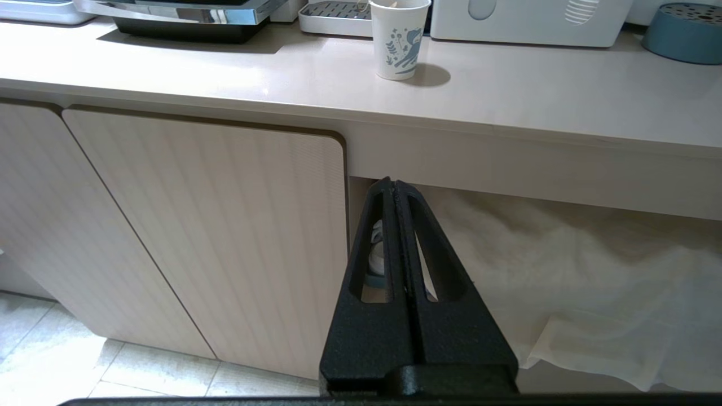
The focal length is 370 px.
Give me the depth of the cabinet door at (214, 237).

Approximately 64.0 centimetres

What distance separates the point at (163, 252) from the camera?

Approximately 70.5 centimetres

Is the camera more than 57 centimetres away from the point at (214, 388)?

Yes

